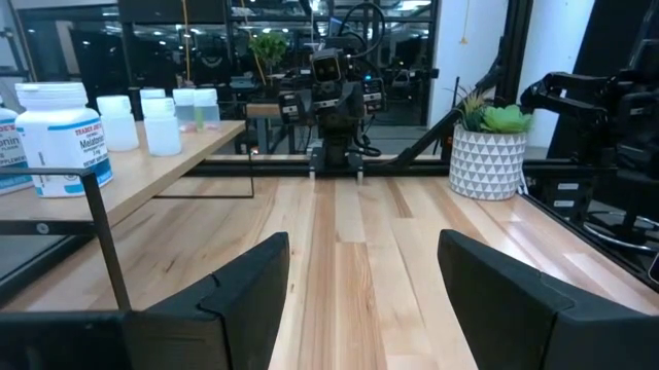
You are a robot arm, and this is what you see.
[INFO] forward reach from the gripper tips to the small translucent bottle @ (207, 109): 15.8in
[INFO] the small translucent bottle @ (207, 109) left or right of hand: left
